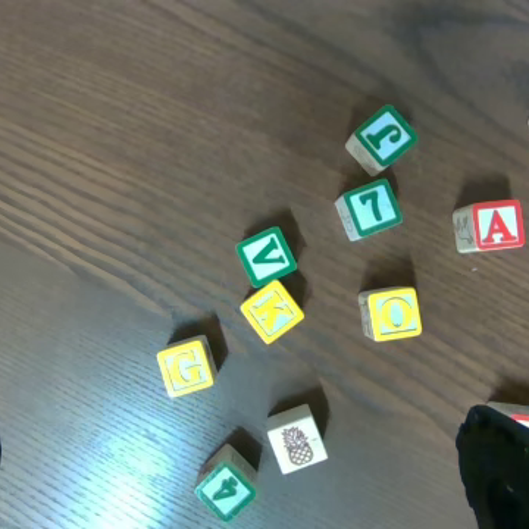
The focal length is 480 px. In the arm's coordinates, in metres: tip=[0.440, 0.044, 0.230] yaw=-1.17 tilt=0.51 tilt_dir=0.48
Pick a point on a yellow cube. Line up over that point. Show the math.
Yellow cube: pixel (274, 315)
Going straight down, the gripper lands at: (235, 331)
Gap right in the image ≈ 0.024 m
Gap up in the image ≈ 0.013 m
Image right, in the arm's axes = (cos(yaw), sin(yaw)) = (cos(-1.17), sin(-1.17)) = (0.390, -0.921)
Image up, in the arm's axes = (-sin(yaw), cos(yaw)) = (0.921, 0.390)
Move = gap right · image right + gap up · image up = 0.024 · (0.390, -0.921) + 0.013 · (0.921, 0.390) = (0.021, -0.017) m
New position = tip + move = (0.440, 0.044) + (0.021, -0.017) = (0.461, 0.027) m
Distance to move = √(0.021² + (-0.017)²) = 0.027 m
Lined up before the move (within 0.02 m)? 0.027 ≥ 0.02, so no
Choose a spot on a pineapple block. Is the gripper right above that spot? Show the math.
Pineapple block: pixel (294, 434)
Going straight down, the gripper lands at: (235, 331)
Gap right in the image ≈ 0.037 m
Gap up in the image ≈ -0.060 m
Image right, in the arm's axes = (cos(yaw), sin(yaw)) = (cos(-1.17), sin(-1.17)) = (0.390, -0.921)
Image up, in the arm's axes = (-sin(yaw), cos(yaw)) = (0.921, 0.390)
Move = gap right · image right + gap up · image up = 0.037 · (0.390, -0.921) + (-0.060) · (0.921, 0.390) = (-0.041, -0.057) m
New position = tip + move = (0.440, 0.044) + (-0.041, -0.057) = (0.399, -0.013) m
Distance to move = √((-0.041)² + (-0.057)²) = 0.070 m
Lined up (within 0.02 m)? 0.070 ≥ 0.02, so no
